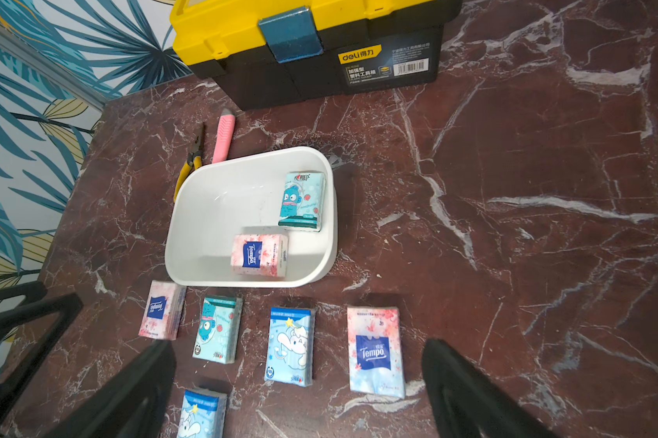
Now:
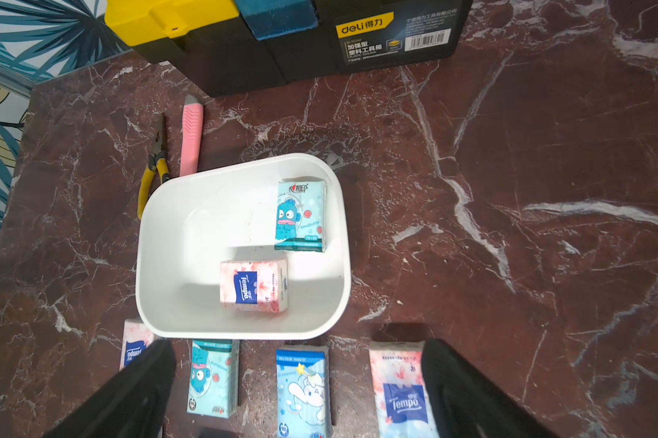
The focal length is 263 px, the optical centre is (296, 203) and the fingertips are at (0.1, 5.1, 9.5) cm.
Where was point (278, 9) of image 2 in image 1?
[293, 40]
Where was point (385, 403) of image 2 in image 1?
[356, 352]
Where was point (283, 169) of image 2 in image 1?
[291, 160]
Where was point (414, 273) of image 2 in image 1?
[393, 252]
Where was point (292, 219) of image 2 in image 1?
[295, 201]
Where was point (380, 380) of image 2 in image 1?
[354, 333]
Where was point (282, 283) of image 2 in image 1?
[282, 253]
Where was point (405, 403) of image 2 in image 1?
[373, 352]
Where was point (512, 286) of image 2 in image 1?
[475, 264]
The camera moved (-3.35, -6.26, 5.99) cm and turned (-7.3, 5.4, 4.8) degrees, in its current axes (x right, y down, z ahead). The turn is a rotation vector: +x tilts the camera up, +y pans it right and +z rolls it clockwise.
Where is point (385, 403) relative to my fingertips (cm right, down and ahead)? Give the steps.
In image 1: (356, 352)
Lens distortion: small
Without the rotation = (356, 352) rotated by (7.3, -5.4, -4.8) degrees = (338, 304)
Disparity in y = 304 - 403 = -99 px
Pixels from centre = 304 - 203 = 101 px
Depth = (focal length · move down - pixels from centre · move ahead) / disparity = (263 · (-6.26) - 101 · 5.99) / (-99) = (-1646.38 - 604.99) / (-99) = -2251.37 / (-99) = 22.7 cm
Right of the camera ≈ 7.7 cm
Down from the camera ≈ 16.2 cm
Offset = (right, down, depth) - fingertips = (7.7, 16.2, 22.7) - (0.1, 5.1, 9.5) = (7.6, 11.1, 13.2) cm
Would closing now pinch that exact spot? no
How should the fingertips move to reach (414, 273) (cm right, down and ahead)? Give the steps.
In image 1: (393, 252)
Lens distortion: small
Without the rotation = (393, 252) rotated by (7.3, -5.4, -4.8) degrees = (367, 210)
Disparity in y = 210 - 273 = -63 px
Pixels from centre = 210 - 203 = 7 px
Depth = (focal length · move down - pixels from centre · move ahead) / disparity = (263 · (-6.26) - 7 · 5.99) / (-63) = (-1646.38 - 41.93) / (-63) = -1688.31 / (-63) = 26.8 cm
Right of the camera ≈ 12.1 cm
Down from the camera ≈ 6.7 cm
Offset = (right, down, depth) - fingertips = (12.1, 6.7, 26.8) - (0.1, 5.1, 9.5) = (12.0, 1.6, 17.3) cm
Would closing now pinch that exact spot? no
